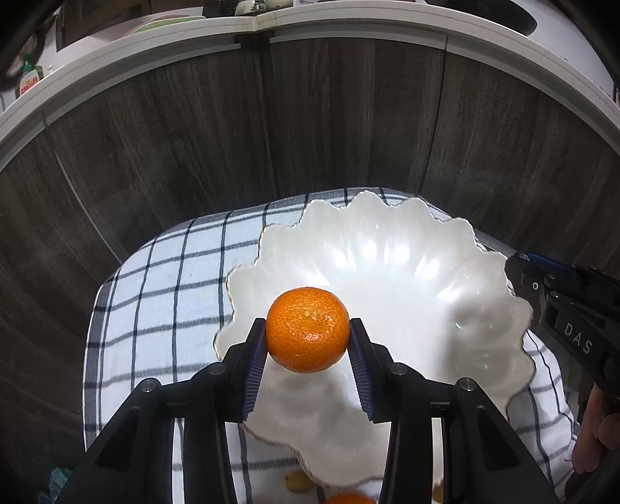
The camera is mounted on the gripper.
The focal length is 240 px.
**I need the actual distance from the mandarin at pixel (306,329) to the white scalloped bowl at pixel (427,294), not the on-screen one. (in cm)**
19.9 centimetres

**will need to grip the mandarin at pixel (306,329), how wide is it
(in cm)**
3.8 centimetres

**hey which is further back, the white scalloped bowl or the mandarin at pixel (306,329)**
the white scalloped bowl

